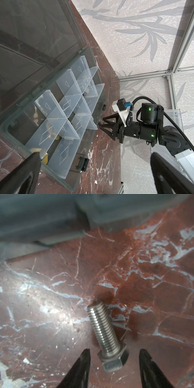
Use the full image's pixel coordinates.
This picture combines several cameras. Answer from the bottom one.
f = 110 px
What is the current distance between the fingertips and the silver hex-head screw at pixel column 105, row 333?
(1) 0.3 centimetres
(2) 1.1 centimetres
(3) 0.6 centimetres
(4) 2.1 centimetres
(4) 2.1 centimetres
